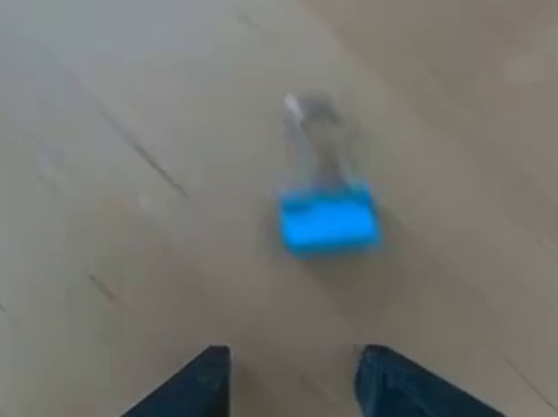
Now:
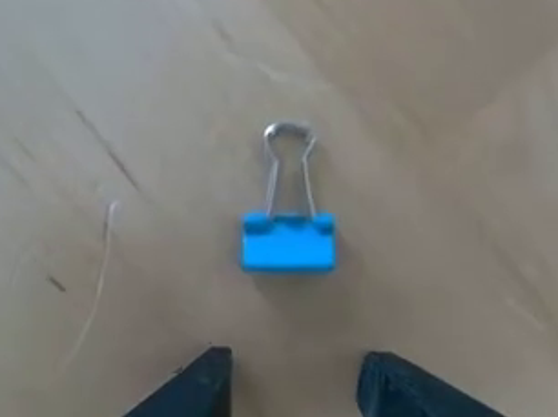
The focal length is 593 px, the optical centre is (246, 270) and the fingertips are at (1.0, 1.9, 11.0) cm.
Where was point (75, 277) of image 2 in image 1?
[116, 275]
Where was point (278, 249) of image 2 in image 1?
[319, 225]
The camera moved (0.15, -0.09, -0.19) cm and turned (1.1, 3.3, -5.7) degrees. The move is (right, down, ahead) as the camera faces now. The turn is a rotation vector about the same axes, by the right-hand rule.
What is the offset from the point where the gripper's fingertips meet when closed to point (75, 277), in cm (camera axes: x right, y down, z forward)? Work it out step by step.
Same point in image 1: (116, 275)
Lens distortion: small
Corrected for the turn = (116, 275) rotated by (-1.1, -3.3, 5.7) degrees = (79, 272)
Disparity in y = 272 - 277 = -5 px, too small to triangulate
Depth: about 10.5 cm
Right of the camera = (x - centre x) * depth / focal length = (75 - 246) * 10.5 / 593 = -3.0 cm
Down from the camera = (y - centre y) * depth / focal length = (277 - 270) * 10.5 / 593 = 0.1 cm
From the fingertips = (right, down, depth) - fingertips = (-3.0, 0.1, 10.5) - (1.0, 1.9, 11.0) = (-4.0, -1.8, -0.5) cm
Is that point where the fingertips would close? no
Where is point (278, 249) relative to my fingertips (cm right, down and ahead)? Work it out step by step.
Same point in image 1: (319, 225)
Lens distortion: small
Corrected for the turn = (319, 225) rotated by (-1.1, -3.3, 5.7) degrees = (288, 242)
Disparity in x = 288 - 278 = 10 px
Pixels from centre = 288 - 246 = 42 px
Depth = (focal length * move right - pixels from centre * move ahead) / disparity = (593 * 0.15 - 42 * (-0.19)) / 10 = (88.95 - (-7.98)) / 10 = 96.93 / 10 = 9.7 cm
Right of the camera = (x - centre x) * depth / focal length = (278 - 246) * 9.7 / 593 = 0.5 cm
Down from the camera = (y - centre y) * depth / focal length = (249 - 270) * 9.7 / 593 = -0.3 cm
From the fingertips = (right, down, depth) - fingertips = (0.5, -0.3, 9.7) - (1.0, 1.9, 11.0) = (-0.5, -2.2, -1.3) cm
Is that point where the fingertips would close? no
